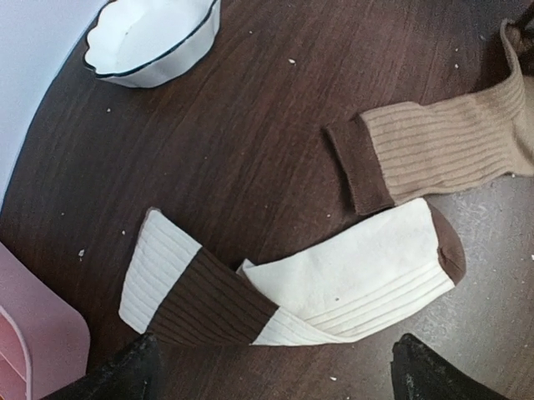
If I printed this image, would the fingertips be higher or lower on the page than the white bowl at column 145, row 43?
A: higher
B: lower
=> B
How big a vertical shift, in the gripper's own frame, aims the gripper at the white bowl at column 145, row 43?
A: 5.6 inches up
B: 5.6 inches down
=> A
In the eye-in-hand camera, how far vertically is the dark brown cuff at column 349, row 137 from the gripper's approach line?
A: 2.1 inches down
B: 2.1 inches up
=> B
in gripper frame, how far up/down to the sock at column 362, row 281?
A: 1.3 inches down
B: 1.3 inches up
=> A
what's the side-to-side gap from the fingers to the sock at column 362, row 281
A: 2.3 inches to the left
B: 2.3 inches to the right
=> B
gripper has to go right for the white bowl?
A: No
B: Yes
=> A
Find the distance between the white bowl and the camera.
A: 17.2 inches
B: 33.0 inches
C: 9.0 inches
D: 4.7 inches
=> C
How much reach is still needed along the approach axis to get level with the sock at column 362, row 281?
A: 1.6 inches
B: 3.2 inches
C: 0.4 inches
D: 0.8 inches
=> B
